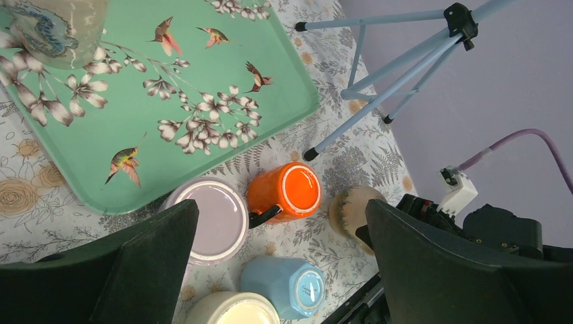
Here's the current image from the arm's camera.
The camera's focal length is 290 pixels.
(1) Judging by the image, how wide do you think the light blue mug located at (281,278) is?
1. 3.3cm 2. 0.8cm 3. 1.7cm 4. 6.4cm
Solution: 4.
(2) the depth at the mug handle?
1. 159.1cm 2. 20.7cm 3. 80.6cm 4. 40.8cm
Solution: 4.
